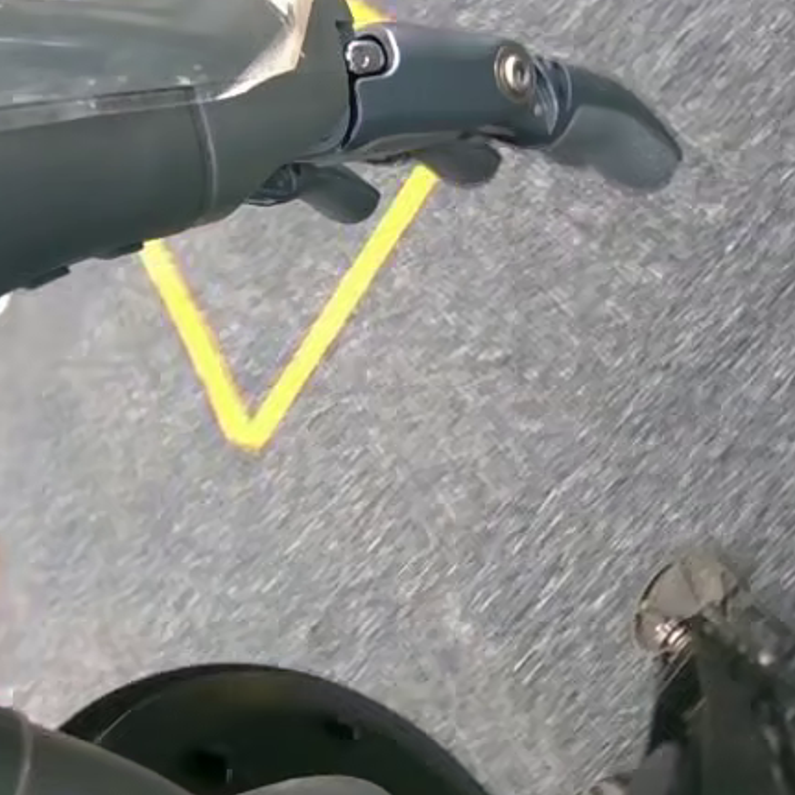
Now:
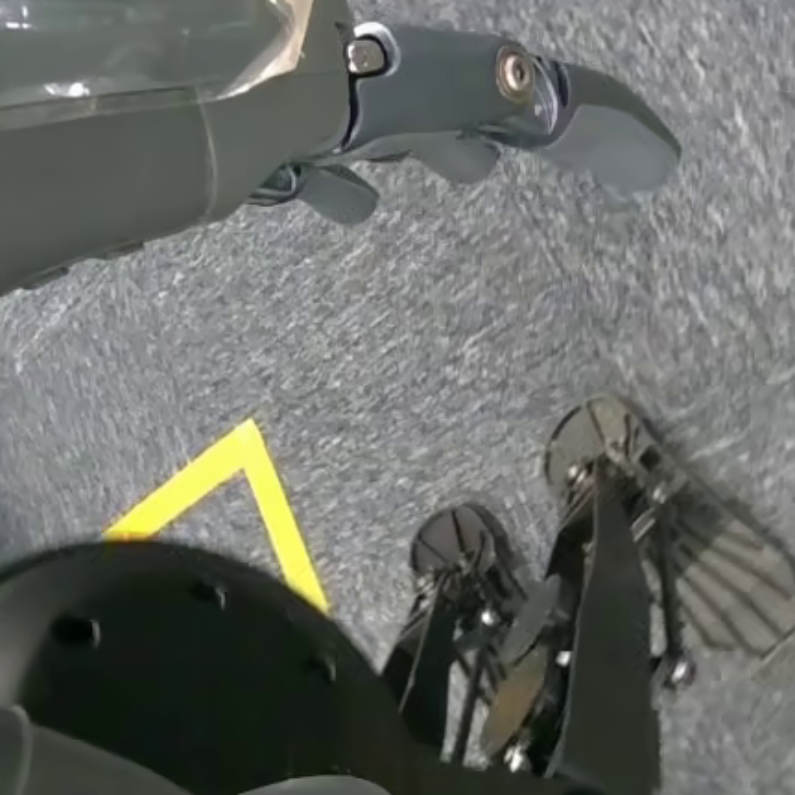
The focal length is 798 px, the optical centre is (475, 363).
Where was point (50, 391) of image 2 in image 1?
[213, 591]
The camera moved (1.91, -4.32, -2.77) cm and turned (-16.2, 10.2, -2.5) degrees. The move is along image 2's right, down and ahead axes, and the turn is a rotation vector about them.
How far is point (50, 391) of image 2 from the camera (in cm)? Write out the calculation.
Same point in image 1: (213, 591)
Lens distortion: small
Corrected for the turn = (213, 591) rotated by (16.2, -10.2, 2.5) degrees = (52, 352)
Disparity in y = 352 - 391 = -39 px
Pixels from centre = 352 - 363 = -11 px
Depth = (focal length * move down - pixels from centre * move ahead) / disparity = (798 * (-4.32) - (-11) * (-2.77)) / (-39) = (-3447.36 - 30.47) / (-39) = -3477.83 / (-39) = 89.2 cm
